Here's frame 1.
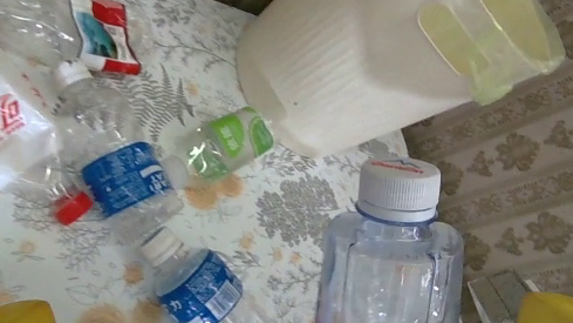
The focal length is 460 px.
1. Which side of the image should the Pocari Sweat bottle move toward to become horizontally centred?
right
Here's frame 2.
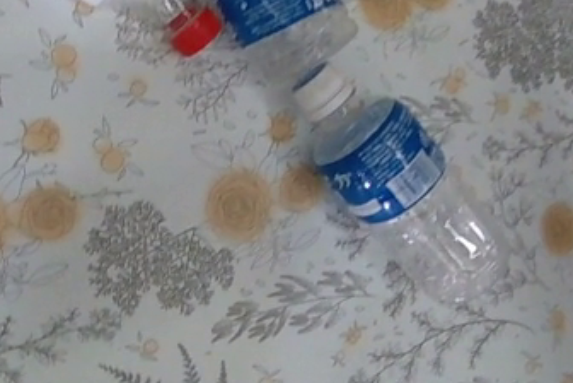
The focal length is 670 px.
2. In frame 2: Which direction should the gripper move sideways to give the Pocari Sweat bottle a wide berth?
left
